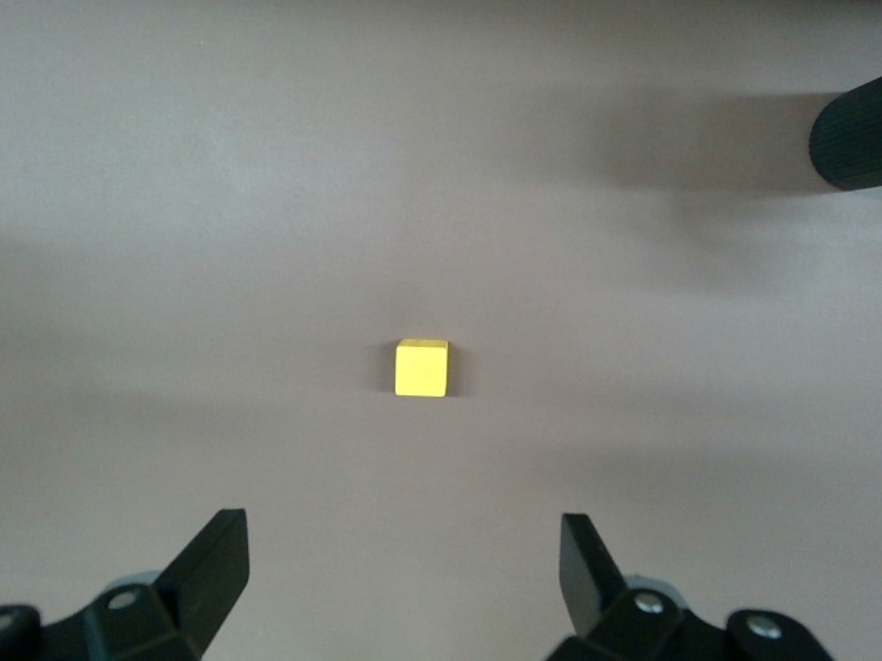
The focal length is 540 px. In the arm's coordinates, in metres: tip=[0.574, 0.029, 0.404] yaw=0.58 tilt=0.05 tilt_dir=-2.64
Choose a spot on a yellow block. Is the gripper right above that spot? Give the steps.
Yellow block: pixel (421, 358)
Where the gripper would land: (447, 352)
Offset right in the picture ≈ -0.026 m
Offset up in the picture ≈ -0.005 m
Picture right, in the arm's axes = (cos(yaw), sin(yaw)) = (cos(0.58), sin(0.58)) = (0.836, 0.548)
Picture up, in the arm's axes = (-sin(yaw), cos(yaw)) = (-0.548, 0.836)
Move = offset right * picture right + offset up * picture up = -0.026 * (0.836, 0.548) + (-0.005) * (-0.548, 0.836) = (-0.019, -0.018) m
Goal = tip + move = (0.574, 0.029) + (-0.019, -0.018) = (0.555, 0.011) m
Length of the move = sqrt((-0.019)^2 + (-0.018)^2) = 0.026 m
Lined up (within 0.02 m)? 0.026 >= 0.02, so no
